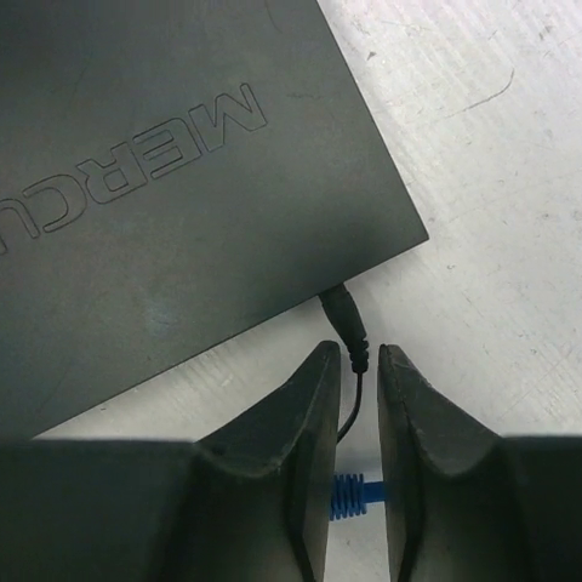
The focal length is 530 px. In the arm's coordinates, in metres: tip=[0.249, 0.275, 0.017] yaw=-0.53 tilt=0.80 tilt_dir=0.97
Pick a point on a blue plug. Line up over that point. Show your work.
Blue plug: pixel (355, 494)
Where the gripper would land: (357, 354)
Gap right in the picture ≈ -0.001 m
Gap up in the picture ≈ -0.044 m
Picture right, in the arm's axes = (cos(yaw), sin(yaw)) = (cos(-0.53), sin(-0.53)) = (0.863, -0.506)
Picture up, in the arm's axes = (-sin(yaw), cos(yaw)) = (0.506, 0.863)
Move = gap right × picture right + gap up × picture up = -0.001 × (0.863, -0.506) + (-0.044) × (0.506, 0.863) = (-0.023, -0.037) m
Goal = tip + move = (0.249, 0.275) + (-0.023, -0.037) = (0.226, 0.238) m
Length of the move = √((-0.023)² + (-0.037)²) = 0.044 m
Already lined up (within 0.02 m)? 0.044 ≥ 0.02, so no
